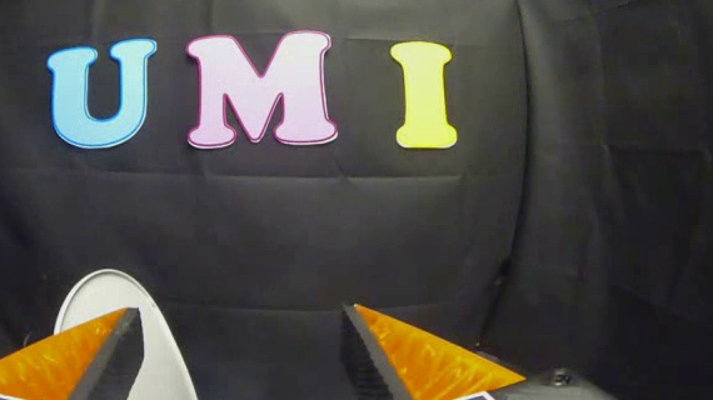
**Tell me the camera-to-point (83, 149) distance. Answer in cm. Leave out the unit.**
84.6

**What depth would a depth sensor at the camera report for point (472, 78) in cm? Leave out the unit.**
100.9

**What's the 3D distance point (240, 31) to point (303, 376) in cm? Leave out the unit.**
105.1

